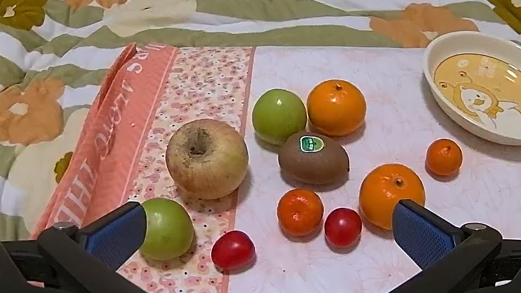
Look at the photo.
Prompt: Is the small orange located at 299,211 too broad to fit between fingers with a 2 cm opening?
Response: yes

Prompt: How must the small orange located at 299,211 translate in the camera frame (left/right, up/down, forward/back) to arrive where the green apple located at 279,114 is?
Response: left: 1.5 cm / up: 7.9 cm / forward: 6.2 cm

